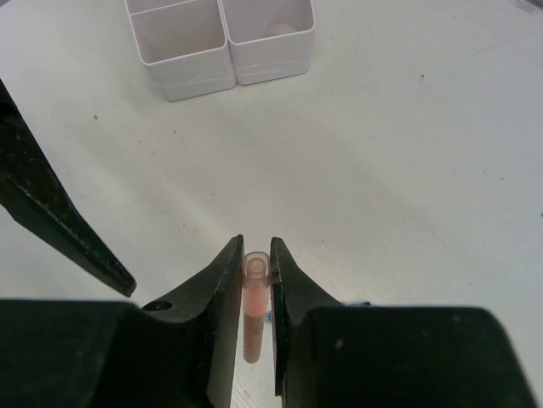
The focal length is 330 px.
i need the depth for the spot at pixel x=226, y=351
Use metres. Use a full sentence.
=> In this image, the depth of the spot at pixel x=226, y=351 is roughly 0.091 metres.
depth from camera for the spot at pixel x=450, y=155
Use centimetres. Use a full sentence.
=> The spot at pixel x=450, y=155 lies at roughly 37.5 centimetres from the camera.
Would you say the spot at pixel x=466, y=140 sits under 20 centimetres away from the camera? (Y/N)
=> N
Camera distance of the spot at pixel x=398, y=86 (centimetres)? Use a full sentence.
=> The distance between the lens and the spot at pixel x=398, y=86 is 40.3 centimetres.
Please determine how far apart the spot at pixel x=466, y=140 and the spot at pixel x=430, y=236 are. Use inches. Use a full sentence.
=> The straight-line distance between the spot at pixel x=466, y=140 and the spot at pixel x=430, y=236 is 4.9 inches.
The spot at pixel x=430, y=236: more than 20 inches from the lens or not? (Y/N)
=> N
